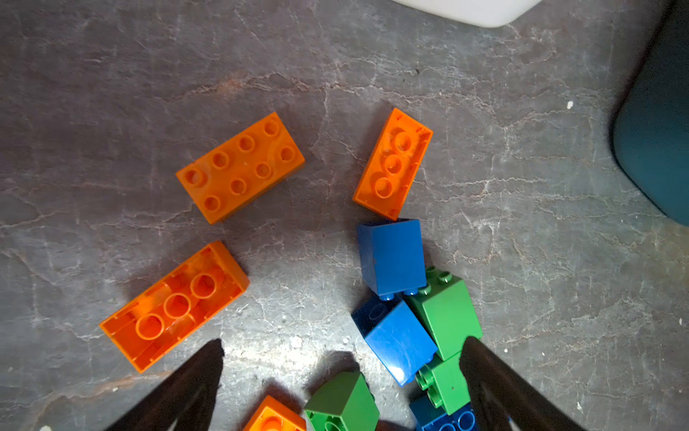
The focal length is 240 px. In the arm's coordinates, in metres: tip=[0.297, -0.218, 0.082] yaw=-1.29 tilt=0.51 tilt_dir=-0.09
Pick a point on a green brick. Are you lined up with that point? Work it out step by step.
Green brick: pixel (341, 407)
Spot straight below the gripper: (317, 294)
Gap right in the picture: about 0.011 m
Gap up in the picture: about -0.055 m
Picture right, in the arm's axes = (cos(yaw), sin(yaw)) = (cos(-1.29), sin(-1.29)) = (0.277, -0.961)
Picture up, in the arm's axes = (-sin(yaw), cos(yaw)) = (0.961, 0.277)
Move = gap right * picture right + gap up * picture up = 0.011 * (0.277, -0.961) + (-0.055) * (0.961, 0.277) = (-0.050, -0.026) m
Target = tip + move = (0.297, -0.218) + (-0.050, -0.026) = (0.247, -0.244) m
Length of the move = sqrt((-0.050)^2 + (-0.026)^2) = 0.056 m
Lined up (within 0.02 m)? 0.056 >= 0.02, so no
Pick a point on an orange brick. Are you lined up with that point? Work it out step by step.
Orange brick: pixel (178, 304)
Spot straight below the gripper: (317, 294)
Gap right in the picture: about -0.079 m
Gap up in the picture: about 0.005 m (as if seen from straight overhead; perspective puts the point's pixel below the landing spot)
Picture right, in the arm's axes = (cos(yaw), sin(yaw)) = (cos(-1.29), sin(-1.29)) = (0.277, -0.961)
Picture up, in the arm's axes = (-sin(yaw), cos(yaw)) = (0.961, 0.277)
Move = gap right * picture right + gap up * picture up = -0.079 * (0.277, -0.961) + 0.005 * (0.961, 0.277) = (-0.017, 0.077) m
Target = tip + move = (0.297, -0.218) + (-0.017, 0.077) = (0.280, -0.141) m
Length of the move = sqrt((-0.017)^2 + 0.077^2) = 0.079 m
Lined up (within 0.02 m)? 0.079 >= 0.02, so no
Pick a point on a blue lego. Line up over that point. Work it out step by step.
Blue lego: pixel (391, 246)
Spot straight below the gripper: (317, 294)
Gap right in the picture: about 0.040 m
Gap up in the picture: about 0.034 m
Picture right, in the arm's axes = (cos(yaw), sin(yaw)) = (cos(-1.29), sin(-1.29)) = (0.277, -0.961)
Picture up, in the arm's axes = (-sin(yaw), cos(yaw)) = (0.961, 0.277)
Move = gap right * picture right + gap up * picture up = 0.040 * (0.277, -0.961) + 0.034 * (0.961, 0.277) = (0.044, -0.029) m
Target = tip + move = (0.297, -0.218) + (0.044, -0.029) = (0.341, -0.247) m
Length of the move = sqrt(0.044^2 + (-0.029)^2) = 0.053 m
Lined up already (within 0.02 m)? 0.053 >= 0.02, so no
